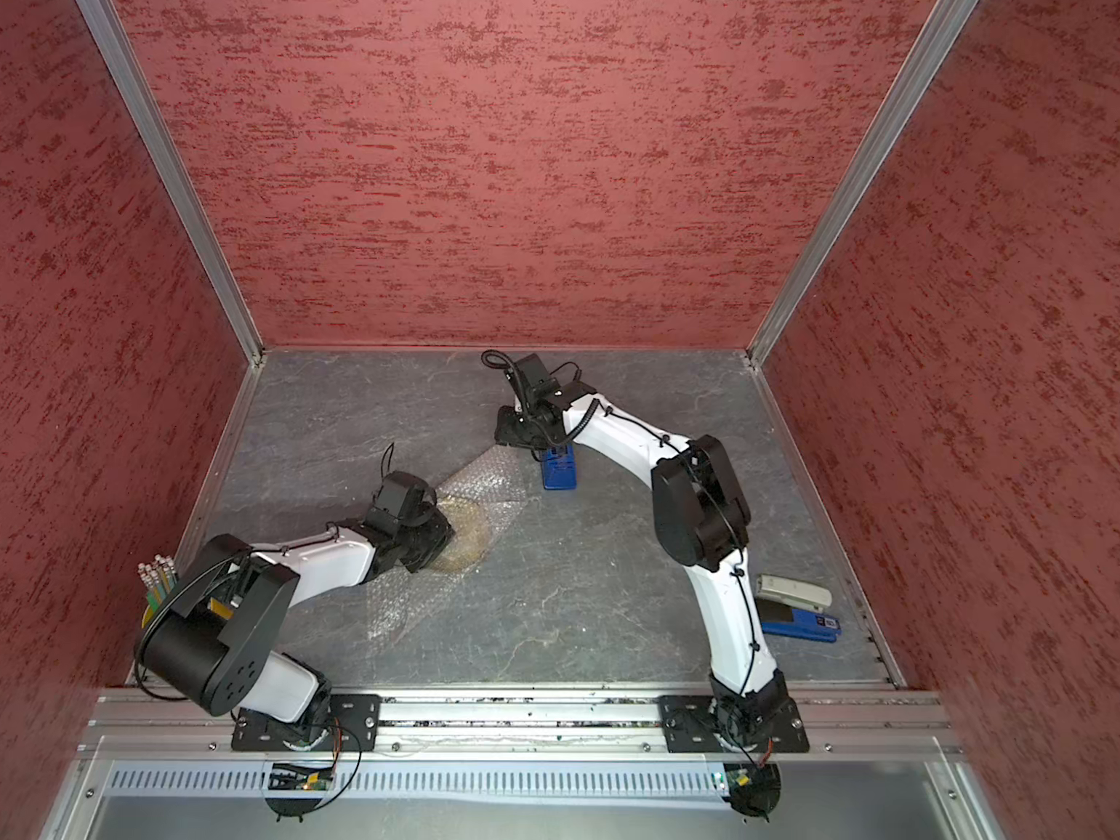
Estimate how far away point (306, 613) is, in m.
0.86
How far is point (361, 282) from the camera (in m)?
1.12
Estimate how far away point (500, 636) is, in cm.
83.7
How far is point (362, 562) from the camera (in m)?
0.64
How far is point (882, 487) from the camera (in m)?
0.89
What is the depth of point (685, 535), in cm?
57.8
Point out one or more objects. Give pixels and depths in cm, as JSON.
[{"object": "bundle of pencils", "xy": [159, 575], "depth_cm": 71.6}, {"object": "white stapler", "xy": [807, 596], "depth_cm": 84.3}, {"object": "blue stapler", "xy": [805, 625], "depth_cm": 81.9}]
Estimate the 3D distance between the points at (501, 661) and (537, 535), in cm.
22.1
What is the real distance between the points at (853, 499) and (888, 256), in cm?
42.6
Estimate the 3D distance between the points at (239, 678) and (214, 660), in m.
0.03
